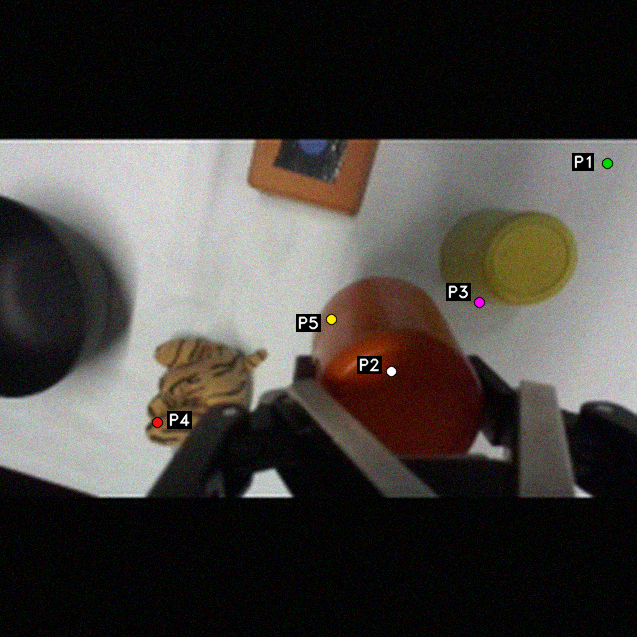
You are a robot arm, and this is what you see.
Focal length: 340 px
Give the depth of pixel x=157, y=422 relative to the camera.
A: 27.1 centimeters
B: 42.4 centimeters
A
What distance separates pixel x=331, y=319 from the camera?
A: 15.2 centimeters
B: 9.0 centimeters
A
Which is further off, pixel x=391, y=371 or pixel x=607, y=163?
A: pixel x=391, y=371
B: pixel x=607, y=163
B
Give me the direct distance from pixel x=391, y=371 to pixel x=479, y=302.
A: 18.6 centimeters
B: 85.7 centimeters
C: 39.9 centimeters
A
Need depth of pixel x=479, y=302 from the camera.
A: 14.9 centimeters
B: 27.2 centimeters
B
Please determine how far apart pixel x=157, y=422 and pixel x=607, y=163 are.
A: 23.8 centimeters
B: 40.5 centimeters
B
